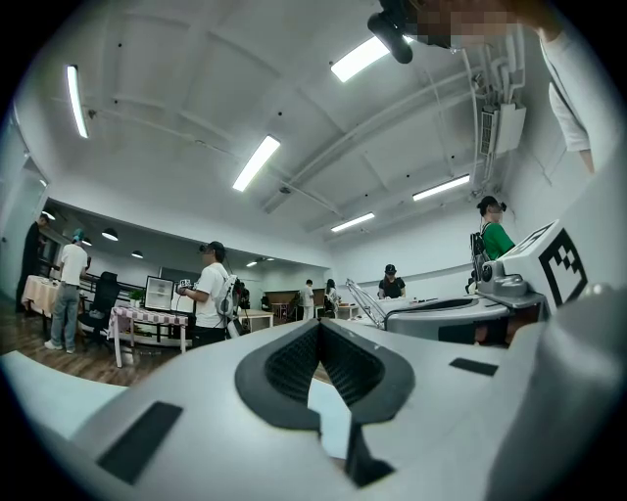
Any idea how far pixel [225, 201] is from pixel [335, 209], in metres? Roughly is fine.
2.82 metres
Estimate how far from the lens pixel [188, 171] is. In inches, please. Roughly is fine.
99 inches
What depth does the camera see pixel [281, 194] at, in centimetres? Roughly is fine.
335 centimetres
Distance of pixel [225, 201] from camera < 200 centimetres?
nope
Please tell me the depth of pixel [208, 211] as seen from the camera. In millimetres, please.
2822 millimetres
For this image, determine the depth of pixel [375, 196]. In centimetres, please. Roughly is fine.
340 centimetres
